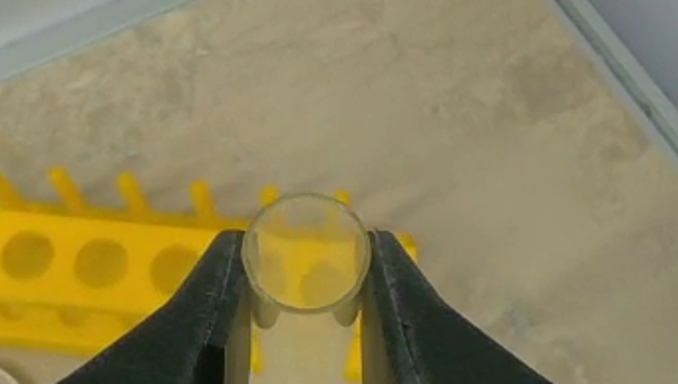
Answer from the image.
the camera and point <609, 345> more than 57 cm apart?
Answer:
no
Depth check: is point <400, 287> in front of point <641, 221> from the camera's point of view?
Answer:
yes
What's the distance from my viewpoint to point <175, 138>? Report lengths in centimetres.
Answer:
Estimated at 48.4 cm.
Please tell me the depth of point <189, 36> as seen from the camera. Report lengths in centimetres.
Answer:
I'd say 51.1 cm.
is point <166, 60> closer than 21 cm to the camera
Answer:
no
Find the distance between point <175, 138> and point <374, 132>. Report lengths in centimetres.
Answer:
About 11.2 cm.
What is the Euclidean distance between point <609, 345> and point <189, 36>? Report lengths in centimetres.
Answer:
Roughly 29.1 cm in a straight line.
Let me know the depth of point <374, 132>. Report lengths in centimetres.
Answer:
Roughly 48.7 cm from the viewpoint.
